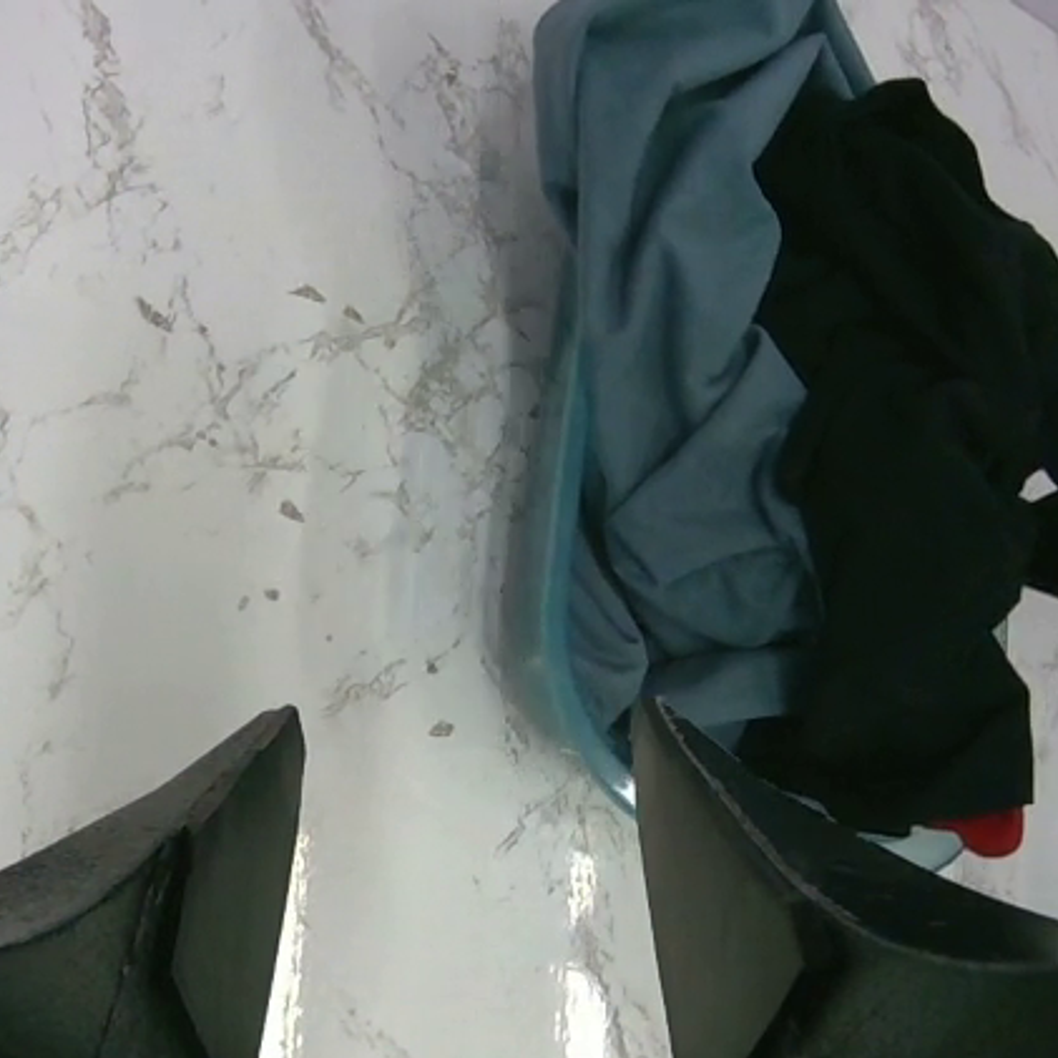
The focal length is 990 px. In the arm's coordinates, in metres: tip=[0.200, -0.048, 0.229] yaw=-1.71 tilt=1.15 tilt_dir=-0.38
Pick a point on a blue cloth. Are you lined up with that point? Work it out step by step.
Blue cloth: at (664, 94)
Where the gripper would land if lowered straight down: (172, 783)
Offset right in the image ≈ 0.131 m
Offset up in the image ≈ 0.235 m
Image right, in the arm's axes = (cos(yaw), sin(yaw)) = (cos(-1.71), sin(-1.71)) = (-0.139, -0.990)
Image up, in the arm's axes = (-sin(yaw), cos(yaw)) = (0.990, -0.139)
Move = offset right × image right + offset up × image up = 0.131 × (-0.139, -0.990) + 0.235 × (0.990, -0.139) = (0.214, -0.162) m
Target = tip + move = (0.200, -0.048) + (0.214, -0.162) = (0.414, -0.210) m
Length of the move = √(0.214² + (-0.162)²) = 0.268 m
Lined up (within 0.02 m)? 0.268 ≥ 0.02, so no
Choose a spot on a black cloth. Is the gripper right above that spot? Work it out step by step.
Black cloth: at (931, 325)
Where the gripper would land if lowered straight down: (172, 783)
Offset right in the image ≈ 0.229 m
Offset up in the image ≈ 0.159 m
Image right, in the arm's axes = (cos(yaw), sin(yaw)) = (cos(-1.71), sin(-1.71)) = (-0.139, -0.990)
Image up, in the arm's axes = (-sin(yaw), cos(yaw)) = (0.990, -0.139)
Move = offset right × image right + offset up × image up = 0.229 × (-0.139, -0.990) + 0.159 × (0.990, -0.139) = (0.126, -0.249) m
Target = tip + move = (0.200, -0.048) + (0.126, -0.249) = (0.326, -0.297) m
Length of the move = √(0.126² + (-0.249)²) = 0.279 m
Lined up (within 0.02 m)? 0.279 ≥ 0.02, so no
